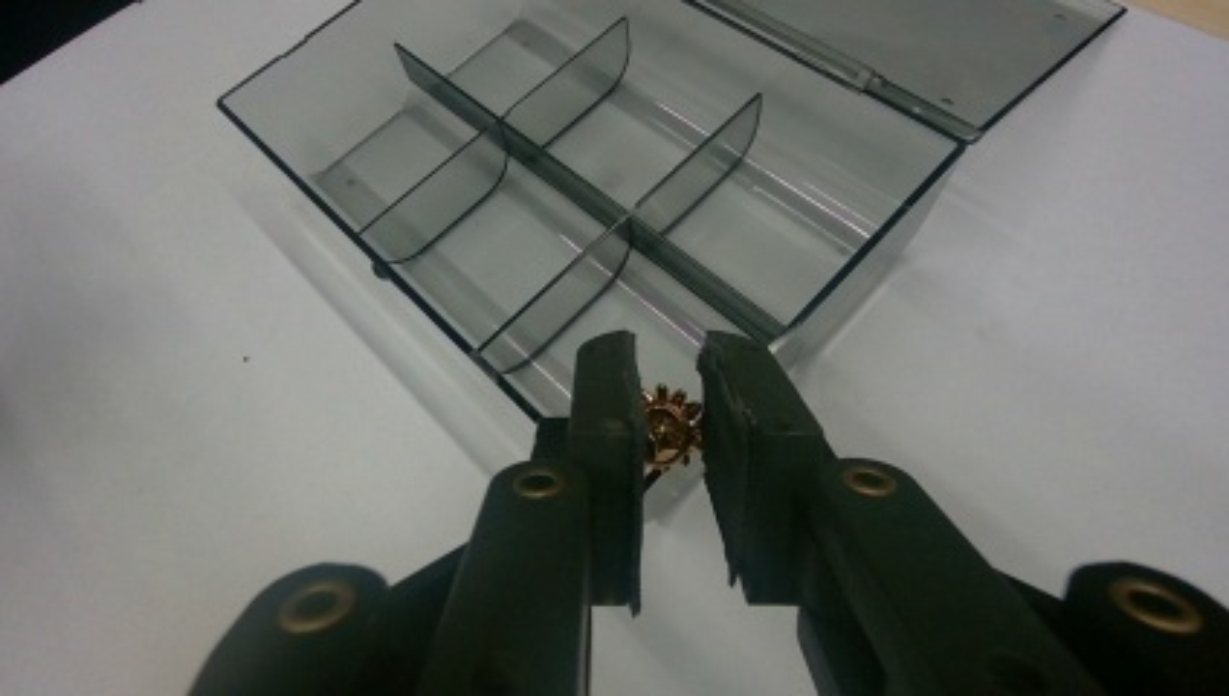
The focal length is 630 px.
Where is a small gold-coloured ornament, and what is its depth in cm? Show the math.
Location: (671, 413)
Endpoints: (673, 392), (673, 462)
Size in the image = 462 − 392 = 70 px
Real size ≈ 1.2 cm
Distance from the camera = focal length × real size ÷ size in the image = 630 × 1.2 ÷ 70 = 10.8 cm
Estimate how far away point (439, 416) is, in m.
0.191
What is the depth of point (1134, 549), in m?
0.151
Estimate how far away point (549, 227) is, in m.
0.212
